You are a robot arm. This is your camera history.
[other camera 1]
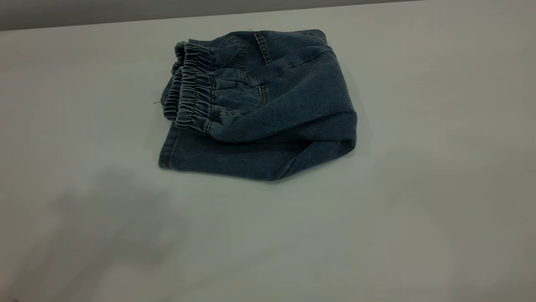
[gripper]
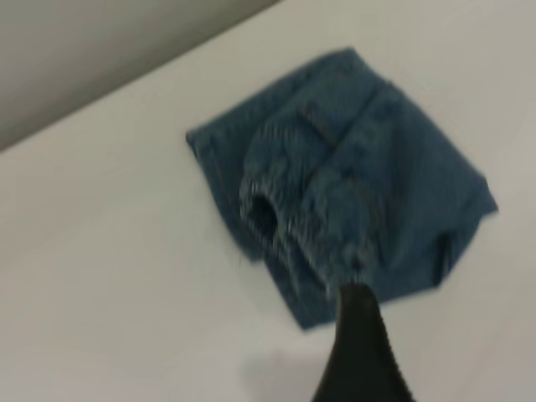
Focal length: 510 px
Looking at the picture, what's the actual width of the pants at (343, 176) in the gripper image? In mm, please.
263 millimetres
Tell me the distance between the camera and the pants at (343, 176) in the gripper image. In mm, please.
590 millimetres
